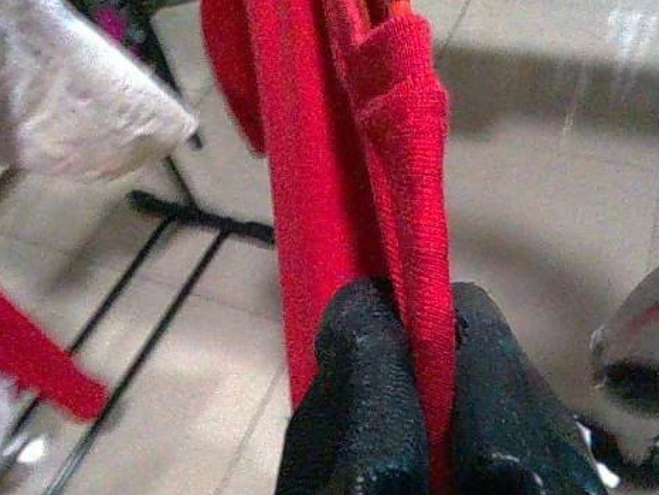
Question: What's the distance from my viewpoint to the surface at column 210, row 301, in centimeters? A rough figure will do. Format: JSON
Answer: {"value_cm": 110}

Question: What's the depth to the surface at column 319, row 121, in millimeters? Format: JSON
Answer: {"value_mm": 109}

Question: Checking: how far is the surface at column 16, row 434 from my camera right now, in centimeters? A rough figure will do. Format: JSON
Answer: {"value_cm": 104}

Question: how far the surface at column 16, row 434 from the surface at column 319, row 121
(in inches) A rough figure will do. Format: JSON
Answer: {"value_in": 45}

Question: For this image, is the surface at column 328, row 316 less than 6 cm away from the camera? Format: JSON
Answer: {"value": false}

